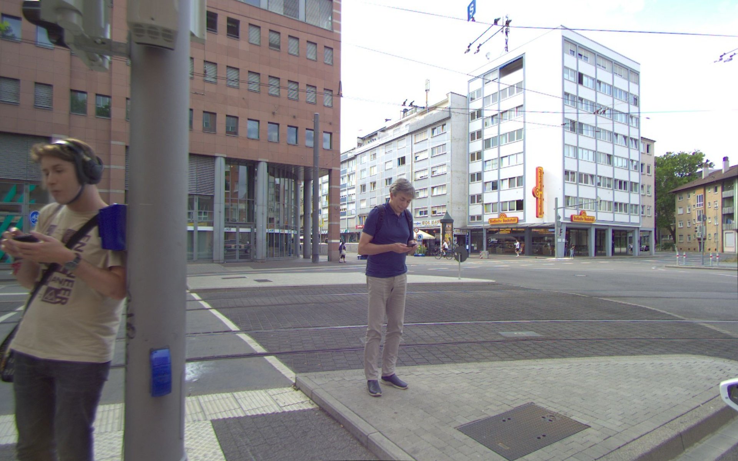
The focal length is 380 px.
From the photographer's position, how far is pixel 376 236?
3.51 meters

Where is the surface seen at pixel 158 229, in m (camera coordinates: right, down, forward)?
(-0.93, -0.02, 1.65)

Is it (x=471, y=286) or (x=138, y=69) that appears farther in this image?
(x=471, y=286)

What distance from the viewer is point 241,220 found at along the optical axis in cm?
2672

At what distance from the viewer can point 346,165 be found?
260 feet

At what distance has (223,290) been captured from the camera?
10995 mm

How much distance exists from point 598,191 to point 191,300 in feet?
162

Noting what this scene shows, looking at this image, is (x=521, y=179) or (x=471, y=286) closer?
(x=471, y=286)

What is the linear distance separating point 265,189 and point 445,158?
3180cm

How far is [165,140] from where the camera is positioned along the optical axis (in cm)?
170

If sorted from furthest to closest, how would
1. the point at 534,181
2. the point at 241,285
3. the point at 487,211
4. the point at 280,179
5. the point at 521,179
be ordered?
1. the point at 487,211
2. the point at 521,179
3. the point at 534,181
4. the point at 280,179
5. the point at 241,285

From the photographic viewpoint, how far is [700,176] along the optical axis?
7535cm

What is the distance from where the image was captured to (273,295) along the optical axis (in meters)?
10.3

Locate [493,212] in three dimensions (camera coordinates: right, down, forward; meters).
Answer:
(15.98, -2.61, 49.81)

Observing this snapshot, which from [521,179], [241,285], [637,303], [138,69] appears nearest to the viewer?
[138,69]

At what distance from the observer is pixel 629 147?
50.3m

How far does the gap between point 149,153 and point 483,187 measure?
53.0m

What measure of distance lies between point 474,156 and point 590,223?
16.8 metres

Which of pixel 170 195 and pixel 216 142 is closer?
pixel 170 195

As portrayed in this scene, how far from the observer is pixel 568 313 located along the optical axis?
7.86m

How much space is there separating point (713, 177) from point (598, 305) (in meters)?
84.1

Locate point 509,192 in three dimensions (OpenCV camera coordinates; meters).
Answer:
(17.32, -4.95, 47.61)

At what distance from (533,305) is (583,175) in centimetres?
4233
